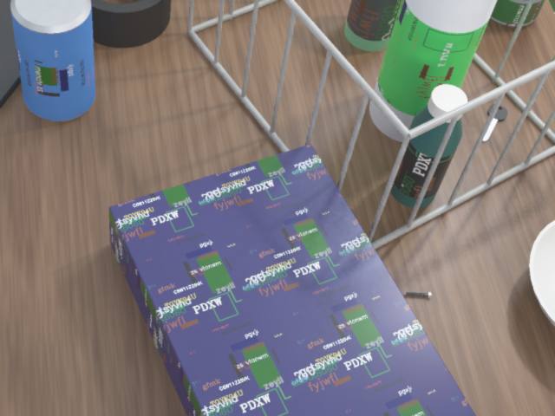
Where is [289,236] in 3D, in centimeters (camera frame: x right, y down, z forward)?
(0.9, 2.3, 78.1)

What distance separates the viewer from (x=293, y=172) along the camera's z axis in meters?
0.818

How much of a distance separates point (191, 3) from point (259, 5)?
92 mm

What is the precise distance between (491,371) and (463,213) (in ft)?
0.516

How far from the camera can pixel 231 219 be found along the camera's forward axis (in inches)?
30.82

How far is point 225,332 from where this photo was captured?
725mm

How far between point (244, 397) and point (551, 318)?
0.267 meters

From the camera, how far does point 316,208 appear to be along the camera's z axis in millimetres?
800

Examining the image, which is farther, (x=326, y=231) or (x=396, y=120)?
(x=326, y=231)

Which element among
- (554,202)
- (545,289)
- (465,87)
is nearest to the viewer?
(545,289)

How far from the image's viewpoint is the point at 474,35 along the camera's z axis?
0.815 meters

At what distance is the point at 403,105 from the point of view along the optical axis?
0.886 meters

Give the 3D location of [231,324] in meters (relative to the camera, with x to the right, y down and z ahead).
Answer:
(-0.034, 0.088, 0.729)

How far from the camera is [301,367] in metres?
0.716

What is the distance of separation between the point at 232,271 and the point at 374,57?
33.4 centimetres

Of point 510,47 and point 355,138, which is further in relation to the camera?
point 510,47

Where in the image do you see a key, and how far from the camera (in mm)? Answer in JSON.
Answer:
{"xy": [498, 118], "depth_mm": 954}

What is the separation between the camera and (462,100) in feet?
2.596
